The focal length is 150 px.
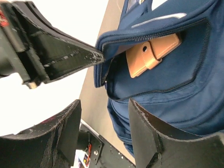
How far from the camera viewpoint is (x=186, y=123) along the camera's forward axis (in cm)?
20.0

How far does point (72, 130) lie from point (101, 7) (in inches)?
34.21

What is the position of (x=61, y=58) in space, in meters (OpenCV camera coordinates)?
(-0.061, -0.031, 0.184)

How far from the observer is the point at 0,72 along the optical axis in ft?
0.598

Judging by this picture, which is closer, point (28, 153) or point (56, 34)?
point (28, 153)

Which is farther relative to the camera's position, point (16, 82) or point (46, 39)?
point (16, 82)

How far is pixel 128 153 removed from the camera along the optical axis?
38.0cm

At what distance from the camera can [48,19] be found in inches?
28.64

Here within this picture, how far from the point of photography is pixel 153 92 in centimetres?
24.6

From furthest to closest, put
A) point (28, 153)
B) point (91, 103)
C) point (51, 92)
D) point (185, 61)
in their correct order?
point (51, 92) > point (91, 103) > point (185, 61) > point (28, 153)

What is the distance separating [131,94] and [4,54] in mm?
201

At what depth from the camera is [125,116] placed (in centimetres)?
28.8

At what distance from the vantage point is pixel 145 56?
0.836ft

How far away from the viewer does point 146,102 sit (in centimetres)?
25.5

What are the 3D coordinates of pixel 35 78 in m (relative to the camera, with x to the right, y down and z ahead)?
(-0.091, -0.006, 0.179)

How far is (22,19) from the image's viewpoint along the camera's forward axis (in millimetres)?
155

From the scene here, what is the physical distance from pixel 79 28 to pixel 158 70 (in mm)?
666

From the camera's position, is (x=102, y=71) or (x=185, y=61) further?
(x=102, y=71)

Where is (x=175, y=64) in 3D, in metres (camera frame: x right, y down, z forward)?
(0.093, -0.029, 0.221)

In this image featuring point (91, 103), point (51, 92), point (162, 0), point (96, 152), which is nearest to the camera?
point (162, 0)

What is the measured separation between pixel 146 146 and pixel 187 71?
0.506ft

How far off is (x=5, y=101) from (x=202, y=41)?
774 millimetres

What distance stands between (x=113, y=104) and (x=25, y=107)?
1.885ft
